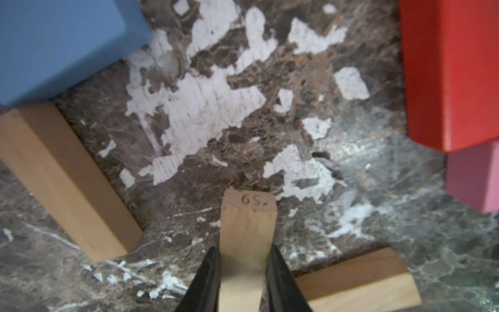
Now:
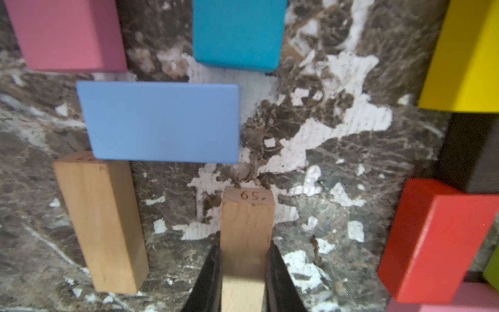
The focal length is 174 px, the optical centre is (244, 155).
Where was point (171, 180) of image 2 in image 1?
[109, 116]
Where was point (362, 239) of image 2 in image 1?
[366, 94]
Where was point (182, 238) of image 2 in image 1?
[153, 183]
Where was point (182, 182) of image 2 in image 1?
[120, 113]
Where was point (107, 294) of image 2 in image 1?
[123, 271]
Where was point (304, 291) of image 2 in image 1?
[318, 201]
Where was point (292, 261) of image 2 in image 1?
[285, 166]
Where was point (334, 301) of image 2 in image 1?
[364, 203]
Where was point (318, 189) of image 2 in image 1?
[272, 43]
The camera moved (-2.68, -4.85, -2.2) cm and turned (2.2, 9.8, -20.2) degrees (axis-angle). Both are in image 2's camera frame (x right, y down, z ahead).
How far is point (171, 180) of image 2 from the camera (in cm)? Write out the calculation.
Match in image 1: (109, 116)
Lens distortion: small
With the camera's turn undone = (109, 116) rotated by (-2.2, -9.8, 20.2) degrees = (82, 61)
Parallax in y = 61 - 180 = -119 px
Pixels from centre = 61 - 155 = -94 px
Depth = (focal length × move down - pixels from centre × move ahead) / parallax = (174 × (-4.85) - (-94) × (-2.2)) / (-119) = (-843.9 - 206.8) / (-119) = -1050.7 / (-119) = 8.8 cm
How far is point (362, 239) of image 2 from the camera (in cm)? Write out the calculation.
Match in image 1: (366, 94)
Lens distortion: small
With the camera's turn undone = (366, 94) rotated by (-2.2, -9.8, 20.2) degrees = (336, 143)
Parallax in y = 143 - 239 = -96 px
Pixels from centre = 143 - 155 = -12 px
Depth = (focal length × move down - pixels from centre × move ahead) / parallax = (174 × (-4.85) - (-12) × (-2.2)) / (-96) = (-843.9 - 26.4) / (-96) = -870.3 / (-96) = 9.1 cm
